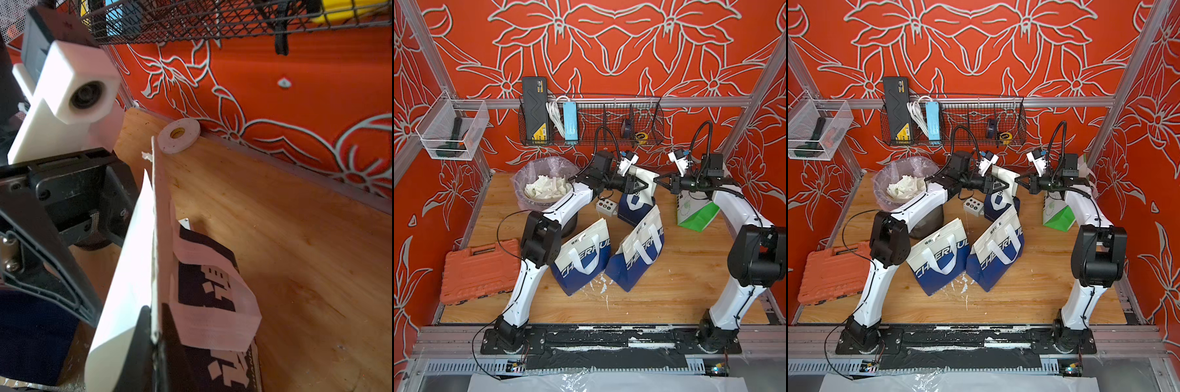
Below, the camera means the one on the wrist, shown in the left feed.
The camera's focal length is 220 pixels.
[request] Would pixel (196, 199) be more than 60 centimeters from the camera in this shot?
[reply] no
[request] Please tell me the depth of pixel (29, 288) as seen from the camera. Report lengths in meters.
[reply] 0.125 meters
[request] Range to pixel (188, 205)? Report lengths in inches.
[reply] 17.6 inches
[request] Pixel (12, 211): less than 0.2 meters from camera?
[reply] yes
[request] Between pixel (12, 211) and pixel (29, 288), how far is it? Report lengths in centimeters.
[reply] 5.2 centimeters
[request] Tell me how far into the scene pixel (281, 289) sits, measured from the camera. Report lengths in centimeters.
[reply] 32.0 centimeters
